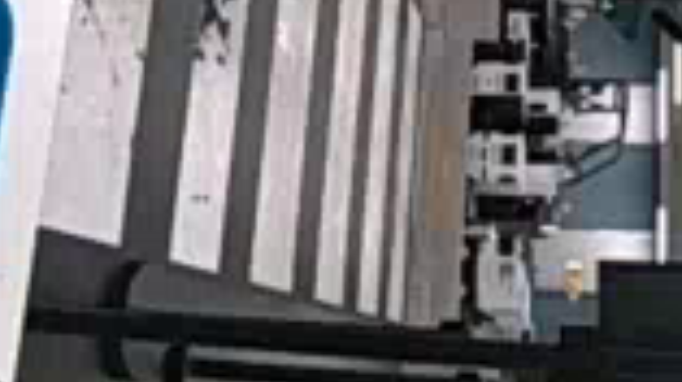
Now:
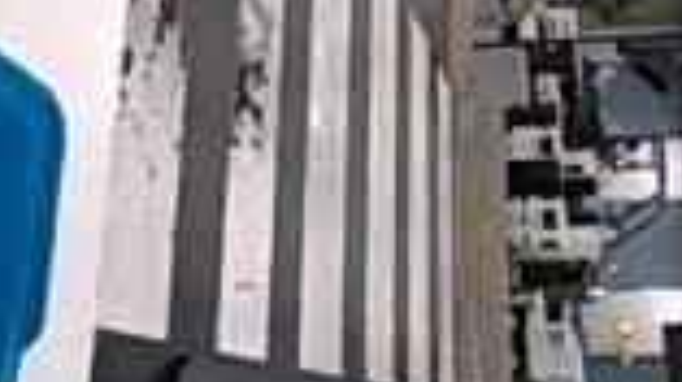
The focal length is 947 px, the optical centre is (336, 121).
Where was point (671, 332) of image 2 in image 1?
[607, 267]
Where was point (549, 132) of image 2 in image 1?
[516, 69]
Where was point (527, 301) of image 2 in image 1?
[481, 233]
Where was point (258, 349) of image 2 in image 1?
[210, 259]
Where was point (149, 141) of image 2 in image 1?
[114, 48]
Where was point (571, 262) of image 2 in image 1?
[527, 198]
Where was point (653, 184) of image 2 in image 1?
[614, 128]
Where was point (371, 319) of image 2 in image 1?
[325, 238]
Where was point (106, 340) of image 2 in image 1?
[56, 240]
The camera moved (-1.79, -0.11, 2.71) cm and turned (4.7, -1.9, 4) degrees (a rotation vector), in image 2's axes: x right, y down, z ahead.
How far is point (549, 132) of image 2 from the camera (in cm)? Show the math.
Match in image 1: (516, 69)
Lens distortion: small
With the camera's turn undone = (516, 69) rotated by (-4.7, 1.9, -4) degrees = (547, 133)
Shift in x = 547 − 549 = -2 px, too small to triangulate
Estimated depth ≈ 910.5 cm
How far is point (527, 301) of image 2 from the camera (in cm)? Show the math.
Match in image 1: (481, 233)
Lens distortion: small
With the camera's turn undone = (481, 233) rotated by (-4.7, 1.9, -4) degrees = (526, 302)
Shift in x = 526 − 527 = -1 px, too small to triangulate
Estimated depth ≈ 939.9 cm
